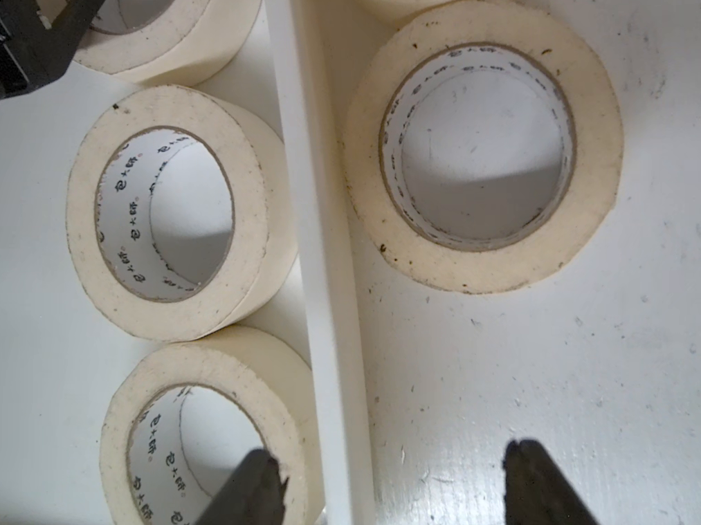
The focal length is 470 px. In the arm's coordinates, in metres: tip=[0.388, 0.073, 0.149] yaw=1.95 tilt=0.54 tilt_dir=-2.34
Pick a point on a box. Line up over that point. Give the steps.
Box: at (346, 429)
Going straight down, the gripper lands at: (448, 332)
Error right in the picture ≈ -0.024 m
Error up in the picture ≈ -0.013 m
Picture right, in the arm's axes = (cos(yaw), sin(yaw)) = (cos(1.95), sin(1.95)) = (-0.370, 0.929)
Picture up, in the arm's axes = (-sin(yaw), cos(yaw)) = (-0.929, -0.370)
Move = error right × picture right + error up × picture up = -0.024 × (-0.370, 0.929) + (-0.013) × (-0.929, -0.370) = (0.021, -0.017) m
New position = tip + move = (0.388, 0.073) + (0.021, -0.017) = (0.409, 0.056) m
Distance to move = √(0.021² + (-0.017)²) = 0.027 m
Lined up before the move (within 0.02 m)? 0.027 ≥ 0.02, so no
